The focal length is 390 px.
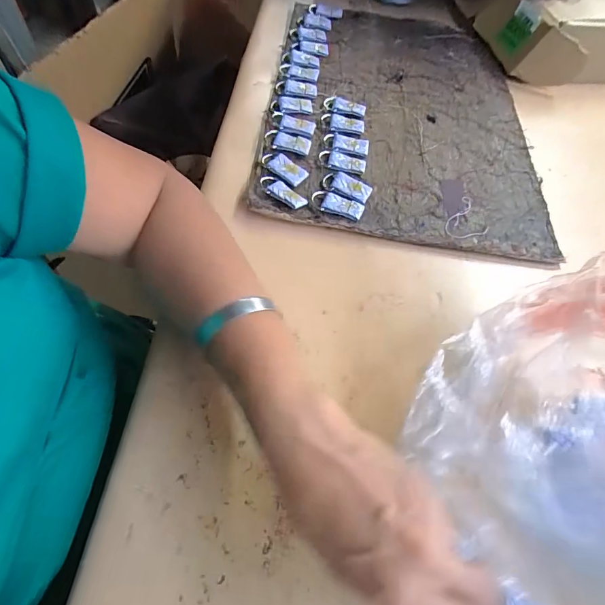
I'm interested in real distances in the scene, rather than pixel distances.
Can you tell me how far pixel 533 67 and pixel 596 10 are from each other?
0.09 m

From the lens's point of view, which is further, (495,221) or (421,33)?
(421,33)

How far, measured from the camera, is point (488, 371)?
10.28 inches

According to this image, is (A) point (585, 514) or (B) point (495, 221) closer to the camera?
(A) point (585, 514)

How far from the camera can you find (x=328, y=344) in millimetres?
299

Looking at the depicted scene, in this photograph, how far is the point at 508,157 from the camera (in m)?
0.42

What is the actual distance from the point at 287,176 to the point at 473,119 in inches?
9.68

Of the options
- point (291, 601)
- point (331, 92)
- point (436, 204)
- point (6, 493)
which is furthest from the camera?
point (331, 92)

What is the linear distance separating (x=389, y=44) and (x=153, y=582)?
24.03 inches

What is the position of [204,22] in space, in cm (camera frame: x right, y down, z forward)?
(-25.2, -72.0, 96.2)

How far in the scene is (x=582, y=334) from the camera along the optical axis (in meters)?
0.27

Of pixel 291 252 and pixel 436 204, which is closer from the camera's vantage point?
pixel 291 252

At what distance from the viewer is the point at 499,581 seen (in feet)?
0.63

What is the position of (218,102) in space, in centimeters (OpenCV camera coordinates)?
(-16.6, -39.5, 74.8)

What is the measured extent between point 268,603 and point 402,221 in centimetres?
30.2

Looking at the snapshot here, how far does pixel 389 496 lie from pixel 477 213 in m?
0.29

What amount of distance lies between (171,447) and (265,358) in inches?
4.03

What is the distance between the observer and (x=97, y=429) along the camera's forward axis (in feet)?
0.90

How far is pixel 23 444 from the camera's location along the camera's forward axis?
0.21 metres

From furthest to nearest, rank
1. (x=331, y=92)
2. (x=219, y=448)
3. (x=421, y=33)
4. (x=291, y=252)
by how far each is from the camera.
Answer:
(x=421, y=33) → (x=331, y=92) → (x=291, y=252) → (x=219, y=448)

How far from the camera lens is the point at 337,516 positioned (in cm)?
18.0

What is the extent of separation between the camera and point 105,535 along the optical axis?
229 millimetres

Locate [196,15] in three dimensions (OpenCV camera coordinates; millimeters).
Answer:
(-275, -744, 968)
